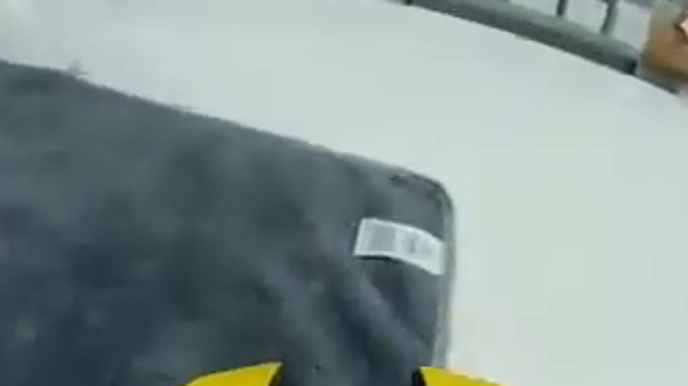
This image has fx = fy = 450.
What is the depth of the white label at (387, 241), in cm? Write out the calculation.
True size ≈ 5.5 cm
Opposite edges: (356, 234), (445, 256)
Size in pixels = √((445 − 356)² + (256 − 234)²) = 92 px
Depth = focal length × true size ÷ size in pixels = 450 × 5.5 ÷ 92 = 26.9 cm
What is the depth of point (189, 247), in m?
0.232
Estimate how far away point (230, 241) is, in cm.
24.1
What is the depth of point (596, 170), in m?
0.409
